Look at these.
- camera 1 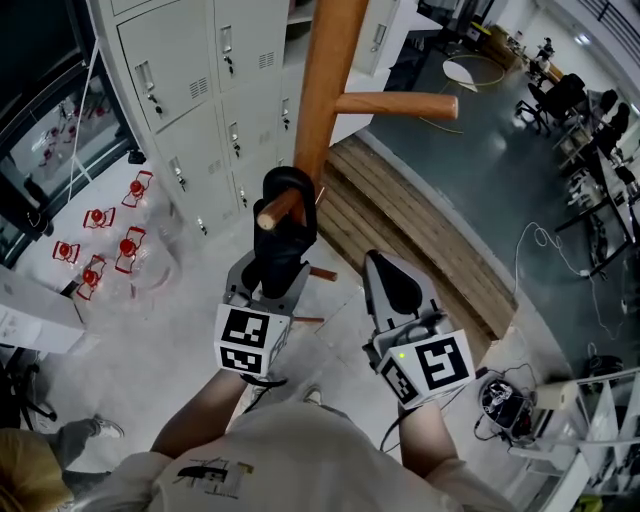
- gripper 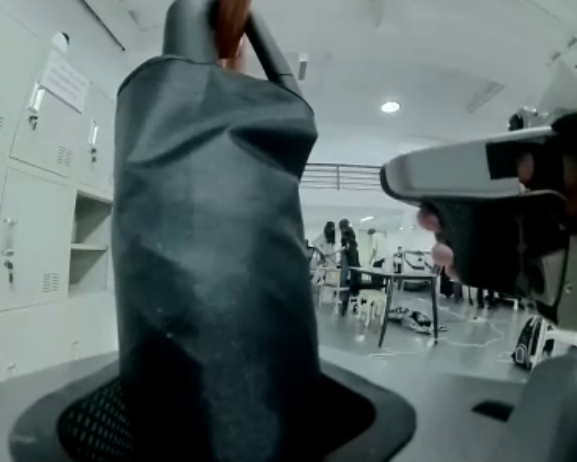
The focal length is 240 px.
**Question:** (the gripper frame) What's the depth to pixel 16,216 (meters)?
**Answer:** 0.38 meters

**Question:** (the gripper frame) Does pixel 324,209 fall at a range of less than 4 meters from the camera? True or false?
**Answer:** false

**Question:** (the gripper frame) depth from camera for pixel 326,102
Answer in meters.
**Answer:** 5.87 meters

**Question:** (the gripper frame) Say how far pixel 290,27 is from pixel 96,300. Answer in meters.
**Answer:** 2.10 meters

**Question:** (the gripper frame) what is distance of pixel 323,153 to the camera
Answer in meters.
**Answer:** 6.10 meters

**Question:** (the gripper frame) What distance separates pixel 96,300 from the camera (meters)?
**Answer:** 0.76 meters

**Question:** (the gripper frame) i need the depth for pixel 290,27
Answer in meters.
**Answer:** 1.45 meters

